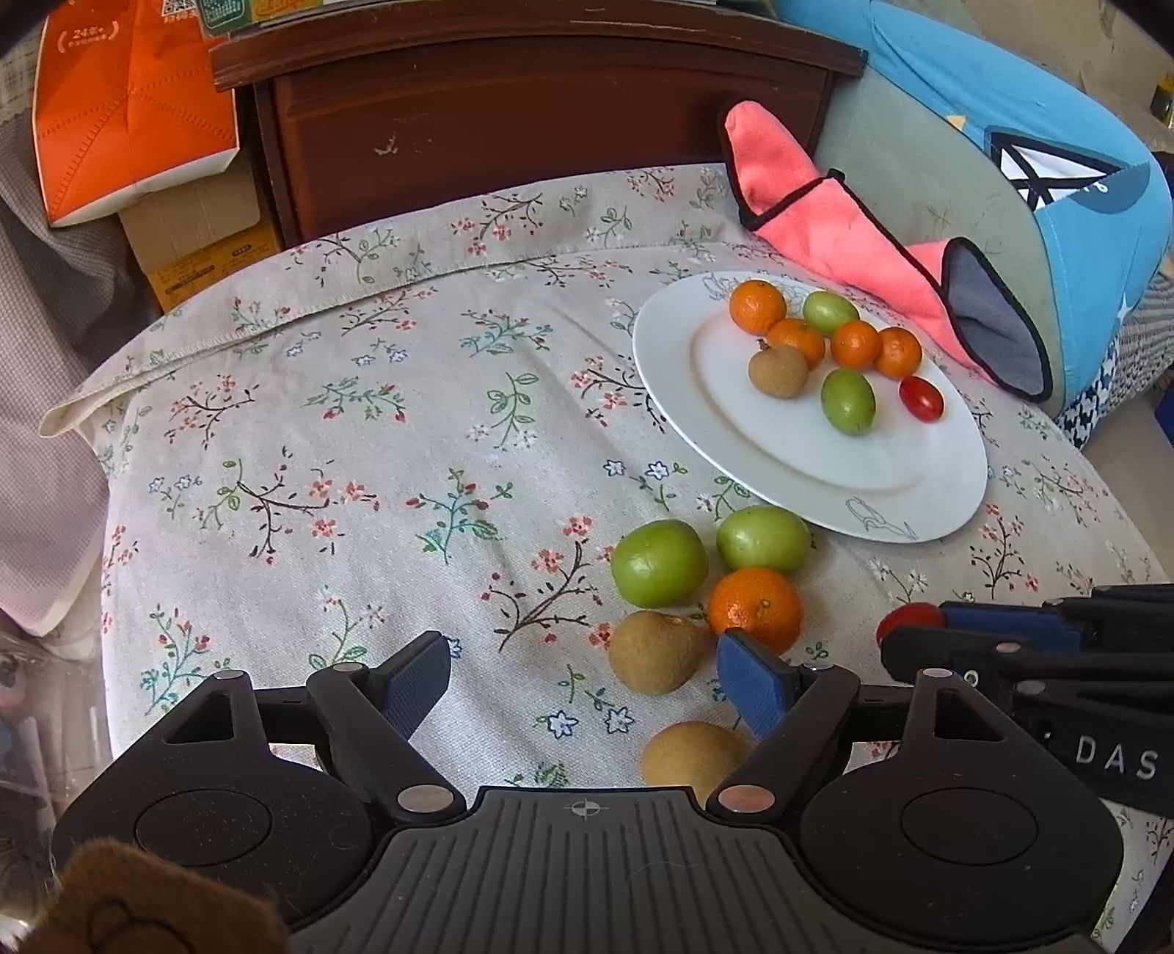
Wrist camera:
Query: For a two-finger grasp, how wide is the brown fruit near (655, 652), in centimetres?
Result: Width-wise, the brown fruit near (655, 652) comes in at 3.1 centimetres.
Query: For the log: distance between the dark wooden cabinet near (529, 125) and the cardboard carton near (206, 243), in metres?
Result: distance from the dark wooden cabinet near (529, 125) to the cardboard carton near (206, 243) is roughly 0.285 metres
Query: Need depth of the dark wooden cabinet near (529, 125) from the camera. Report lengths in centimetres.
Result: The dark wooden cabinet near (529, 125) is at a depth of 29.4 centimetres.
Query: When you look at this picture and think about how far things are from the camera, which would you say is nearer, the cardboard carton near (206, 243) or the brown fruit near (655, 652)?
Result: When the cardboard carton near (206, 243) and the brown fruit near (655, 652) are compared by distance to the camera, the closer is the brown fruit.
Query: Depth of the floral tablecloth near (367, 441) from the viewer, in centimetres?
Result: The range from the camera to the floral tablecloth near (367, 441) is 22.9 centimetres.
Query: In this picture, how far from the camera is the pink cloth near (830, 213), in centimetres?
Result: Looking through the camera, the pink cloth near (830, 213) is about 35.7 centimetres away.
